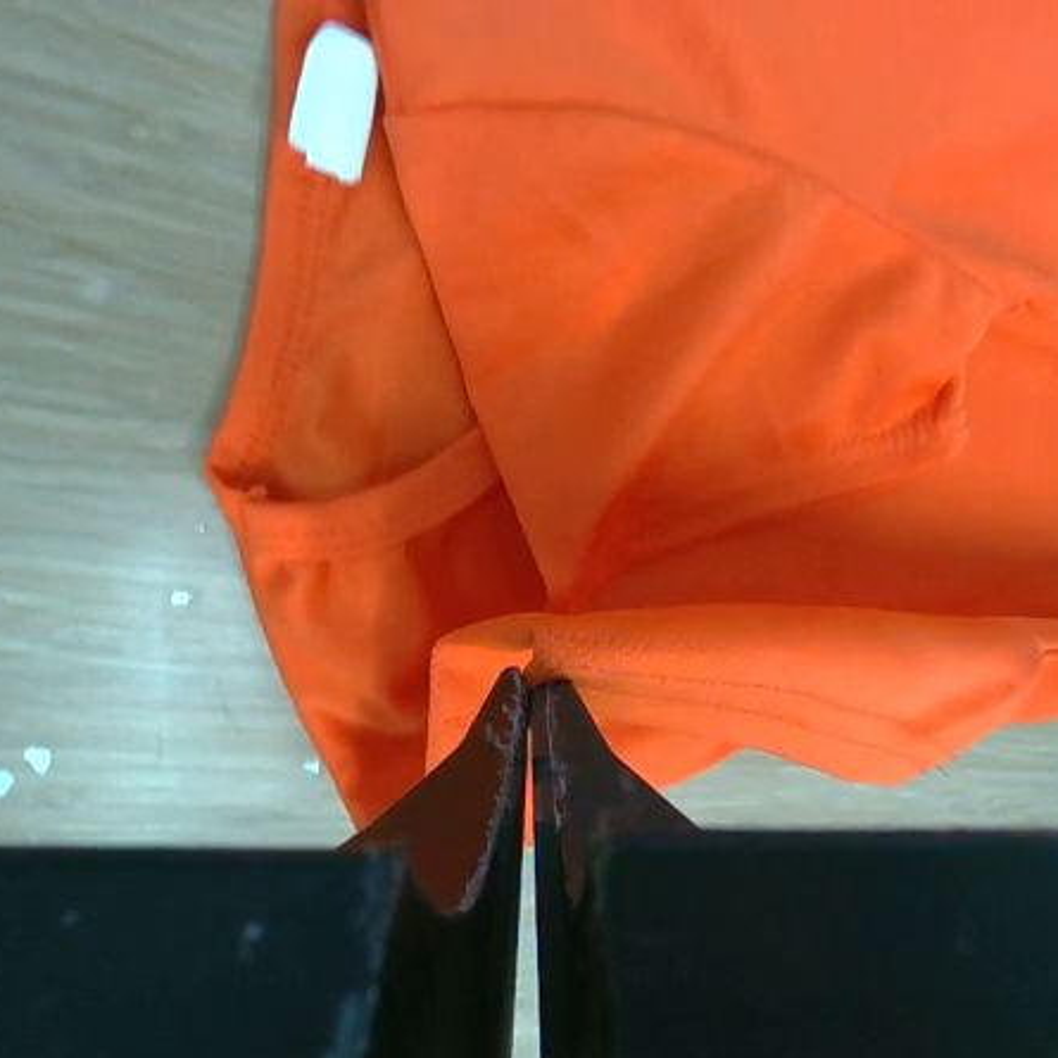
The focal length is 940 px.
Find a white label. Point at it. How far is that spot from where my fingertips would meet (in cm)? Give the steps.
Where the fingertips would meet: pixel (535, 690), depth ≈ 14.9 cm
White label: pixel (336, 101), depth ≈ 19.2 cm
Ahead = object depth - fingertip depth = 19.2 - 14.9 = 4.3 cm
Right of the fingertips ≈ -4.2 cm
Down from the fingertips ≈ -11.6 cm
Distance = sqrt(ahead^2 + right^2 + down^2) = sqrt(4.3^2 + (-4.2)^2 + (-11.6)^2) = 13.1 cm
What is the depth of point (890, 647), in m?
0.21
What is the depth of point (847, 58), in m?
0.24
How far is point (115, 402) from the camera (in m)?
0.20
